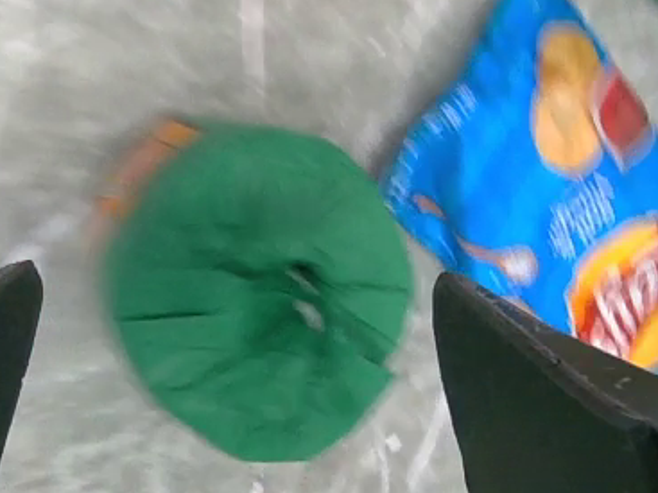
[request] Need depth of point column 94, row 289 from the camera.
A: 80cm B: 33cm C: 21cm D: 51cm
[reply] B
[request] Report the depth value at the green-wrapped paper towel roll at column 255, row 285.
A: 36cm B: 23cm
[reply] B
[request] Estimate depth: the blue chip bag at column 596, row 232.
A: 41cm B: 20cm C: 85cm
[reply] A
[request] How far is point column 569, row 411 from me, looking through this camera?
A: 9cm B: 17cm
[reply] A
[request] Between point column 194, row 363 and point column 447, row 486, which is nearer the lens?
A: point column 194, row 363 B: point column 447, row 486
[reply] A
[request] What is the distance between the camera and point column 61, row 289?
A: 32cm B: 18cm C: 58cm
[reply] A
